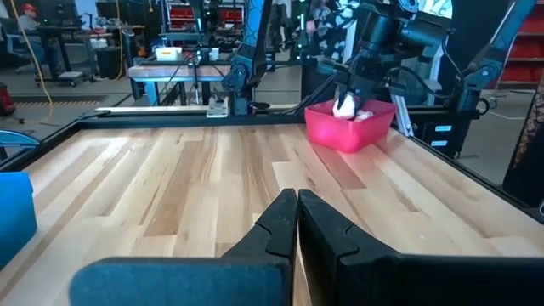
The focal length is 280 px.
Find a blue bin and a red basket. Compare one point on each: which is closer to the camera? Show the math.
Blue bin: at (18, 215), depth ≈ 28.1 cm
Red basket: at (341, 134), depth ≈ 51.0 cm
Comparison: 28.1 < 51.0
Closer: blue bin
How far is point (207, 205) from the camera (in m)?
0.37
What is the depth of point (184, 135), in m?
0.60
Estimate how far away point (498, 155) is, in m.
2.59
